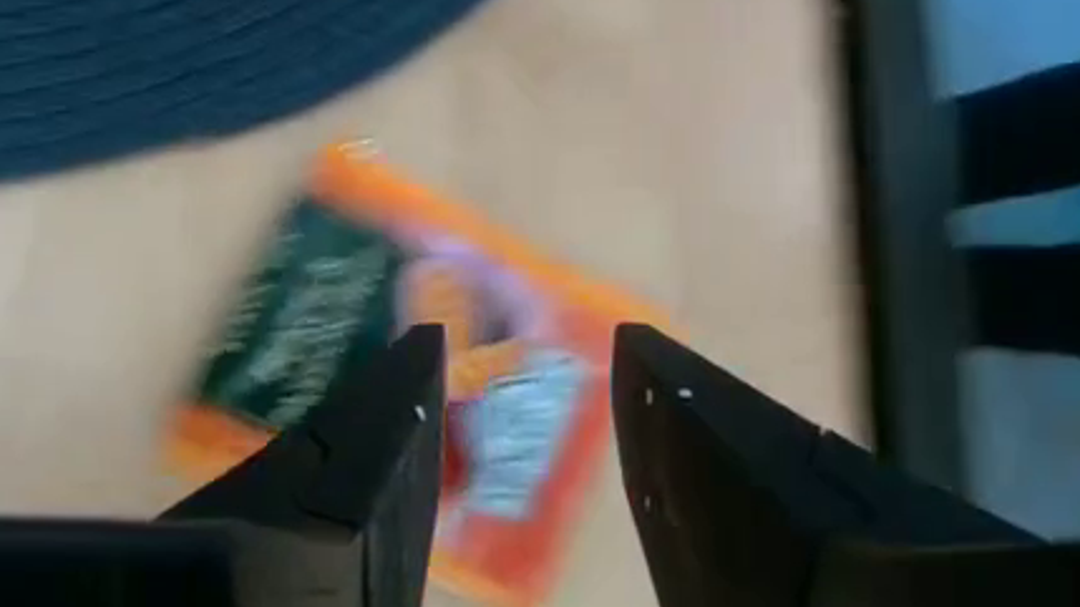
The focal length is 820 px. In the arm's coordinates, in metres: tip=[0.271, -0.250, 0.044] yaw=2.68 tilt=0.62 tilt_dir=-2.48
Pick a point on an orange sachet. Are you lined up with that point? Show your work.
Orange sachet: pixel (550, 411)
Where the gripper would land if lowered straight down: (414, 373)
Error right in the picture ≈ 0.027 m
Error up in the picture ≈ -0.008 m
Picture right, in the arm's axes = (cos(yaw), sin(yaw)) = (cos(2.68), sin(2.68)) = (-0.895, 0.445)
Picture up, in the arm's axes = (-sin(yaw), cos(yaw)) = (-0.445, -0.895)
Move = error right × picture right + error up × picture up = 0.027 × (-0.895, 0.445) + (-0.008) × (-0.445, -0.895) = (-0.021, 0.019) m
Goal = tip + move = (0.271, -0.250) + (-0.021, 0.019) = (0.250, -0.231) m
Distance to move = √((-0.021)² + 0.019²) = 0.028 m
Lined up (within 0.02 m)? 0.028 ≥ 0.02, so no
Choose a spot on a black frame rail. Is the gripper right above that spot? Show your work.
Black frame rail: pixel (882, 139)
Where the gripper would land if lowered straight down: (414, 373)
Error right in the picture ≈ 0.111 m
Error up in the picture ≈ 0.054 m
Picture right, in the arm's axes = (cos(yaw), sin(yaw)) = (cos(2.68), sin(2.68)) = (-0.895, 0.445)
Picture up, in the arm's axes = (-sin(yaw), cos(yaw)) = (-0.445, -0.895)
Move = error right × picture right + error up × picture up = 0.111 × (-0.895, 0.445) + 0.054 × (-0.445, -0.895) = (-0.123, 0.001) m
Goal = tip + move = (0.271, -0.250) + (-0.123, 0.001) = (0.148, -0.249) m
Distance to move = √((-0.123)² + 0.001²) = 0.123 m
Lined up (within 0.02 m)? 0.123 ≥ 0.02, so no
